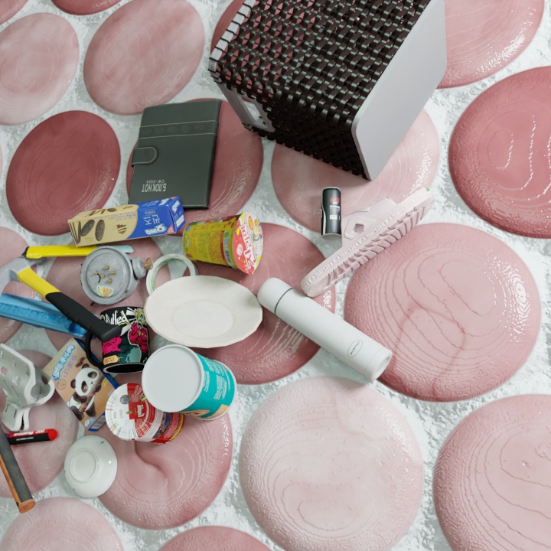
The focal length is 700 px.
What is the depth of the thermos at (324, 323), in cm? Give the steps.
Edges: (261, 286), (385, 369)
Actual size across the view ≈ 23.0 cm
Apparent size = √((385 − 261)² + (369 − 286)²) = 149 px
Distance from the camera = focal length × actual size ÷ apparent size = 700 × 23.0 ÷ 149 = 108.1 cm
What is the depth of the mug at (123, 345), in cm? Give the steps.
Edges: (116, 307), (116, 373)
Actual size across the view ≈ 11.3 cm
Apparent size = 373 − 307 = 66 px
Distance from the camera = focal length × actual size ÷ apparent size = 700 × 11.3 ÷ 66 = 119.8 cm
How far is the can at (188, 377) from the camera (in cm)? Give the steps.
Edges: (144, 365), (230, 404)
Actual size across the view ≈ 14.8 cm
Apparent size = √((230 − 144)² + (404 − 365)²) = 94 px
Distance from the camera = focal length × actual size ÷ apparent size = 700 × 14.8 ÷ 94 = 110.2 cm
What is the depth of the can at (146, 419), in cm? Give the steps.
Edges: (104, 415), (184, 415)
Actual size across the view ≈ 12.8 cm
Apparent size = 184 − 104 = 80 px
Distance from the camera = focal length × actual size ÷ apparent size = 700 × 12.8 ÷ 80 = 112.0 cm
